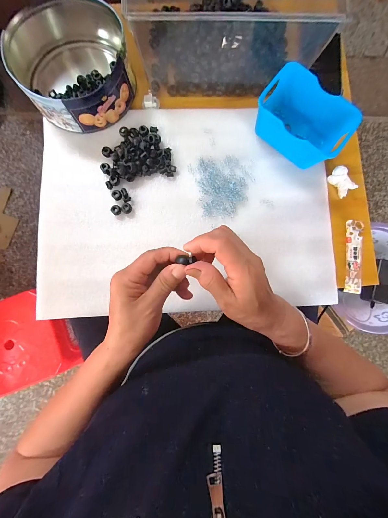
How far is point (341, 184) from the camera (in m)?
0.40
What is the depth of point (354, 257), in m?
0.40
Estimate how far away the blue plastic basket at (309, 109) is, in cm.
37.2
